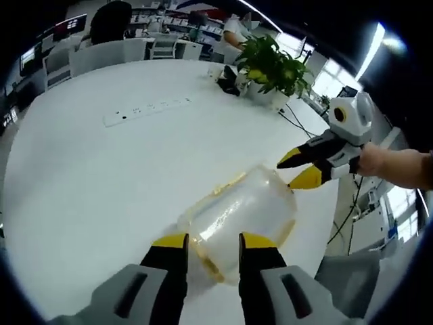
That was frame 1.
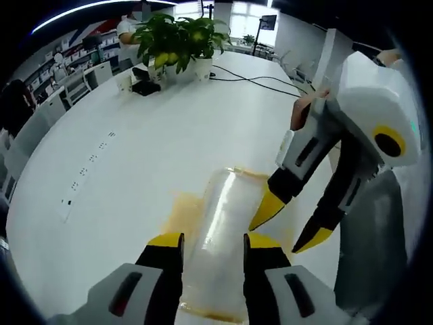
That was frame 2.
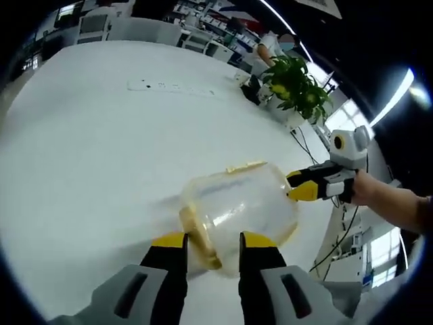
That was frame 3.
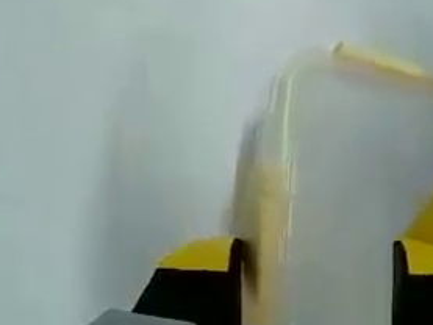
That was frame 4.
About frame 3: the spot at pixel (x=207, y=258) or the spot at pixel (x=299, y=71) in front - the spot at pixel (x=207, y=258)
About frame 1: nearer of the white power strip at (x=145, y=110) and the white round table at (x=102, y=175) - the white round table
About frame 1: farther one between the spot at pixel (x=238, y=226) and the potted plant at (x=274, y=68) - the potted plant at (x=274, y=68)
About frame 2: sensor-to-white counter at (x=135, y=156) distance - 271 mm
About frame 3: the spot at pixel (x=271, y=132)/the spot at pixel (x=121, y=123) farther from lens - the spot at pixel (x=271, y=132)
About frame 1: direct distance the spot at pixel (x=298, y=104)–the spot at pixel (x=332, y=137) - 1141 mm
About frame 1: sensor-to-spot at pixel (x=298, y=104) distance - 1029 mm
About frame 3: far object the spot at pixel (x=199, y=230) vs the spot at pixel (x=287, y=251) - the spot at pixel (x=287, y=251)
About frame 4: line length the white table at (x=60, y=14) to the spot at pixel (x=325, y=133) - 200 mm
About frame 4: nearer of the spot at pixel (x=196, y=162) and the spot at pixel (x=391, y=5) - the spot at pixel (x=196, y=162)
